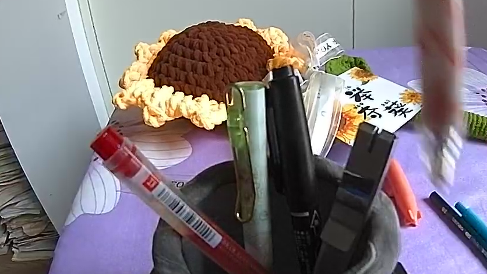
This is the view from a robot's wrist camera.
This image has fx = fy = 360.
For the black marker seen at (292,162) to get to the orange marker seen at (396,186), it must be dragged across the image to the right.
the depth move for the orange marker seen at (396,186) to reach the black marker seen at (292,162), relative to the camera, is closer
